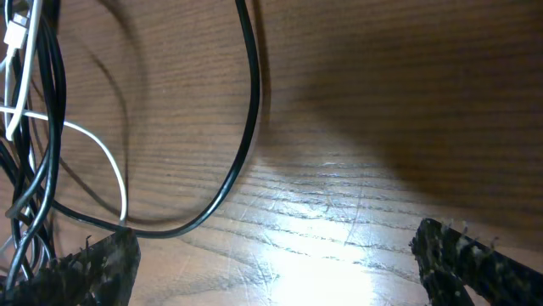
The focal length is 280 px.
Input: how far away is the spot at [191, 48] from the camera in this shot
Use a full sentence.
Output: Seen from the camera, the spot at [191, 48] lies at a depth of 15.2 cm.
Input: Which is at less depth: the spot at [90, 53] or the spot at [223, 193]? Use a full sentence.
Output: When the spot at [90, 53] and the spot at [223, 193] are compared by distance to the camera, the closer is the spot at [223, 193].
Input: Tell me the distance from the camera to the spot at [230, 80]. Use a full sentence.
Output: The spot at [230, 80] sits 14.6 cm from the camera.
Input: How far is the spot at [357, 145] from where the picture was taken? Use a full sentence.
Output: The camera sees the spot at [357, 145] at a depth of 12.5 cm.
Input: Report the depth value at the spot at [439, 167]. Use a full sentence.
Output: The range from the camera to the spot at [439, 167] is 11.4 cm.
Input: How far does the spot at [413, 184] lie from the point of view of this shot? Use a full sentence.
Output: In camera coordinates, the spot at [413, 184] has a depth of 11.8 cm.
